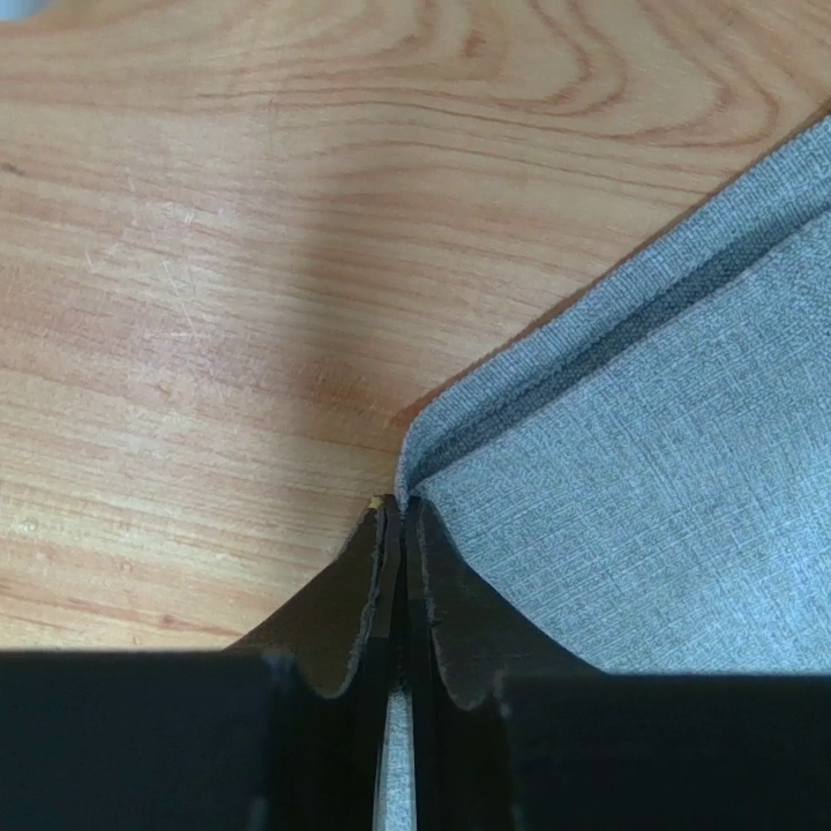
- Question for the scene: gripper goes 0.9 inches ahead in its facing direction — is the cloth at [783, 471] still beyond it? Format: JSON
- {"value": false}
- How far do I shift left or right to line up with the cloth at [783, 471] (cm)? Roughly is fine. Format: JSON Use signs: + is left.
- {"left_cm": -8}
